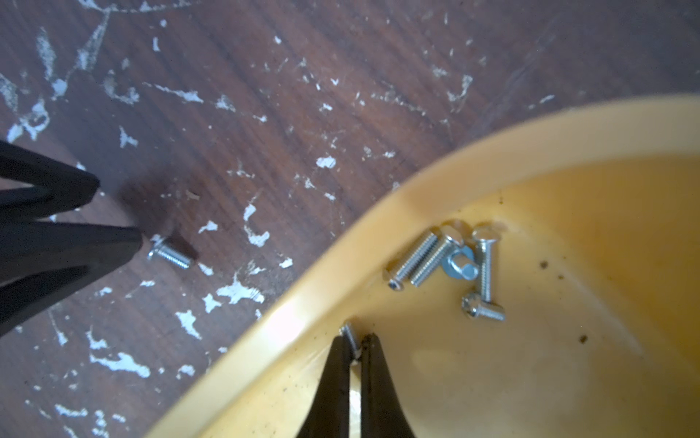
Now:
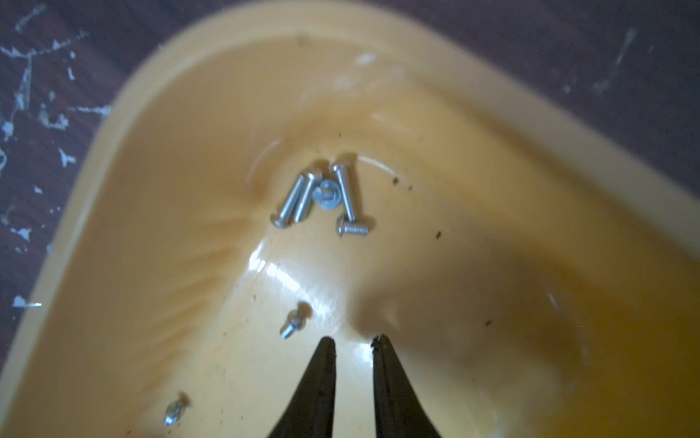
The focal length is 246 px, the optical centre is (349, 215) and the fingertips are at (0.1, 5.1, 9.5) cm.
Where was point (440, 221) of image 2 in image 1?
[590, 324]
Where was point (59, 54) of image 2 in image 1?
[147, 18]
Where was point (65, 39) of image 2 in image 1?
[158, 4]
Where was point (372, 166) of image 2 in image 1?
[521, 242]
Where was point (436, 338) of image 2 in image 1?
out of view
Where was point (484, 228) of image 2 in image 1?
[643, 347]
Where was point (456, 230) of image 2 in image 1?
[608, 340]
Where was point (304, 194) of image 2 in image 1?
[432, 256]
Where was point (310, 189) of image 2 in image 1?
[441, 253]
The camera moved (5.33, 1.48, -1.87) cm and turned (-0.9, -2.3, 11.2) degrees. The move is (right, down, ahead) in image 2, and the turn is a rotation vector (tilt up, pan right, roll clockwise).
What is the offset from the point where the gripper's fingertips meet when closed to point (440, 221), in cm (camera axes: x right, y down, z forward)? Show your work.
Match in image 1: (590, 324)
Lens distortion: small
With the camera's turn undone = (590, 324) rotated by (0.9, 2.3, -11.2) degrees = (626, 272)
Parallax in x = 626 − 440 = 186 px
Pixels from centre = 626 − 349 = 277 px
Depth = (focal length × move right − pixels from centre × move ahead) ÷ parallax = (246 × 5.33 − 277 × (-1.87)) ÷ 186 = (1311.18 − (-517.99)) ÷ 186 = 1829.17 ÷ 186 = 9.8 cm
Right of the camera = (x − centre x) × depth ÷ focal length = (440 − 349) × 9.8 ÷ 246 = 3.6 cm
Down from the camera = (y − centre y) × depth ÷ focal length = (221 − 215) × 9.8 ÷ 246 = 0.2 cm
Offset = (right, down, depth) − fingertips = (3.6, 0.2, 9.8) − (0.1, 5.1, 9.5) = (3.5, -4.9, 0.3) cm
Is that point where the fingertips would close? no
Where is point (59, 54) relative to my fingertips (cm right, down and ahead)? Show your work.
Match in image 1: (147, 18)
Lens distortion: small
With the camera's turn undone = (147, 18) rotated by (0.9, 2.3, -11.2) degrees = (127, 60)
Parallax in x = 127 − 59 = 68 px
Pixels from centre = 127 − 349 = -222 px
Depth = (focal length × move right − pixels from centre × move ahead) ÷ parallax = (246 × 5.33 − (-222) × (-1.87)) ÷ 68 = (1311.18 − 415.14) ÷ 68 = 896.04 ÷ 68 = 13.2 cm
Right of the camera ≈ -15.6 cm
Down from the camera ≈ -8.1 cm
Offset = (right, down, depth) − fingertips = (-15.6, -8.1, 13.2) − (0.1, 5.1, 9.5) = (-15.7, -13.2, 3.7) cm
Is that point where the fingertips would close? no
